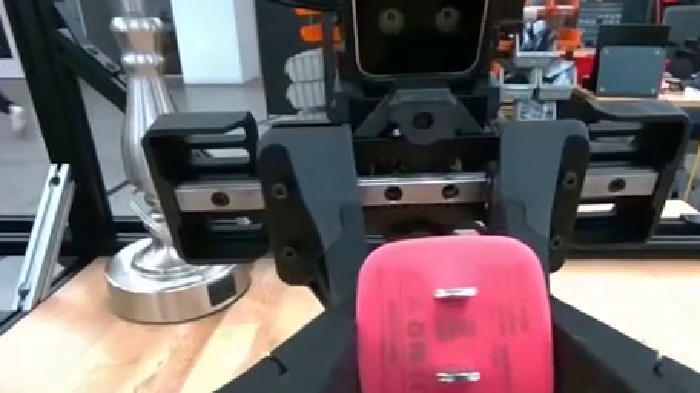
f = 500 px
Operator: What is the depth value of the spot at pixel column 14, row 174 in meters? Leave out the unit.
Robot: 3.38
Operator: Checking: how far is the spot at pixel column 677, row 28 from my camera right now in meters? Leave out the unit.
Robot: 2.23
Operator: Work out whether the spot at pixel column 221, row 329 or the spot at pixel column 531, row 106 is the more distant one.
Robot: spot at pixel column 531, row 106
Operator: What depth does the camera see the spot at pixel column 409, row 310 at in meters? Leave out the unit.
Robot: 0.08
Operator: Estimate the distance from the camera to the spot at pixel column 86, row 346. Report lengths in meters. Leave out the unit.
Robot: 0.41
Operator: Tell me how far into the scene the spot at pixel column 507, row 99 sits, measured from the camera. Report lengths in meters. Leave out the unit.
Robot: 1.93
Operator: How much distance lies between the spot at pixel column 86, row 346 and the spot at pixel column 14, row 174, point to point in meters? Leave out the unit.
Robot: 3.55
